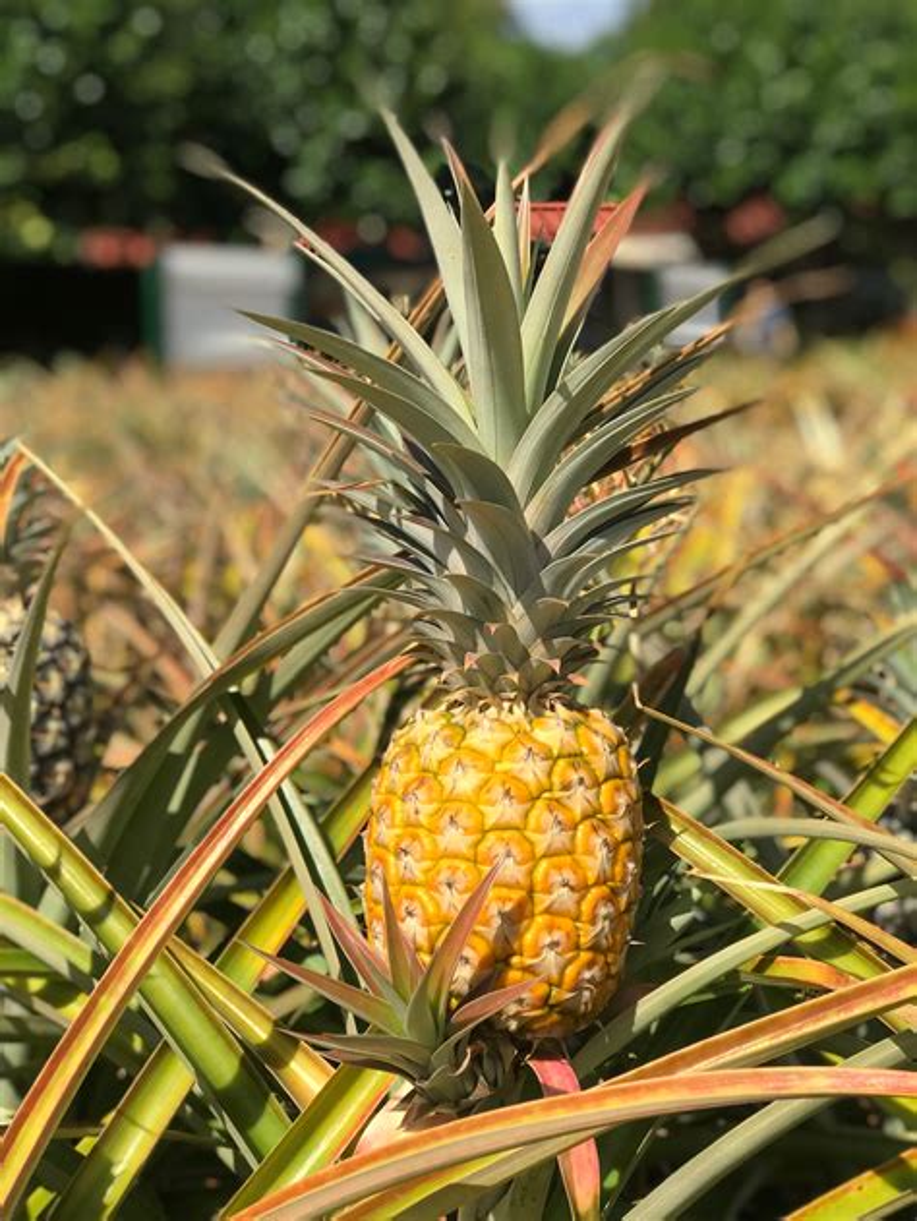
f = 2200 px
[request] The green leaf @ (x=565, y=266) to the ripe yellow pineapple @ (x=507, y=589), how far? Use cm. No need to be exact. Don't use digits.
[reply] Fourteen centimetres.
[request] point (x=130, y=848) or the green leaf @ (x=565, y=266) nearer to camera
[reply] The green leaf @ (x=565, y=266).
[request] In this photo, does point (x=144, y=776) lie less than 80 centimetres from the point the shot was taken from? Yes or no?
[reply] No.
